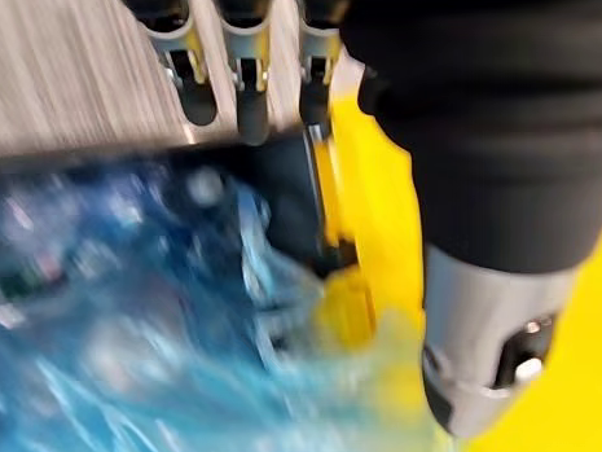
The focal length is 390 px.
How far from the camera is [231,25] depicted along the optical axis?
0.108 meters

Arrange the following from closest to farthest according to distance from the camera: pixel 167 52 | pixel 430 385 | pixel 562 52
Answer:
pixel 562 52, pixel 430 385, pixel 167 52

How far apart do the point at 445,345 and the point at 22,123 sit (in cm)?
56.6

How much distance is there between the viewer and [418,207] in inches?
2.93

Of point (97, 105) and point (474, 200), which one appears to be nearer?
point (474, 200)

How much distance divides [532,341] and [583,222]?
0.028 meters

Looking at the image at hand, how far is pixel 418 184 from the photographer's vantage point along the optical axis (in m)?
0.068

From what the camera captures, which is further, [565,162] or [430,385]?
[430,385]

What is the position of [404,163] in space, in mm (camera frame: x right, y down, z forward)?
(69, -42, 261)

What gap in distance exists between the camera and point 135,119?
580mm

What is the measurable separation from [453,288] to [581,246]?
22 millimetres

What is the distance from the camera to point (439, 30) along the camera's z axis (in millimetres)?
50

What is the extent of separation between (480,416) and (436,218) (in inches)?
2.00

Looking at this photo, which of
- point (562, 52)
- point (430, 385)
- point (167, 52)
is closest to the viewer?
point (562, 52)

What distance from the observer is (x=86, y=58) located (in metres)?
0.526

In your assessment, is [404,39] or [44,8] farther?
[44,8]

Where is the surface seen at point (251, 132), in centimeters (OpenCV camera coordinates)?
(-2.5, -4.7, 19.0)

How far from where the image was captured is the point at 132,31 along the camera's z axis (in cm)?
57.1

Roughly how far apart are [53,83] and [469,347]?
59.1 centimetres

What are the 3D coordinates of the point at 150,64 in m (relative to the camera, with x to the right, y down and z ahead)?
(-0.236, -0.255, 0.595)

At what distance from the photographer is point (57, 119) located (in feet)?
1.652

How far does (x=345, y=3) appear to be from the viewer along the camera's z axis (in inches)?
2.38

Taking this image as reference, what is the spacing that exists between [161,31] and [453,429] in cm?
12.6
